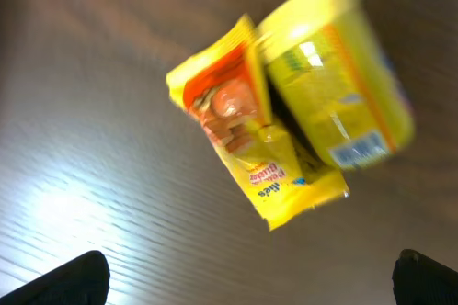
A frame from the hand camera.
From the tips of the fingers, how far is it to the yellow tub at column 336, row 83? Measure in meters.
0.10 meters
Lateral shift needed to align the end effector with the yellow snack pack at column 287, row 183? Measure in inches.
1 inch right
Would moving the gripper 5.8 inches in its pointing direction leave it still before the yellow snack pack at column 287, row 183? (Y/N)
N
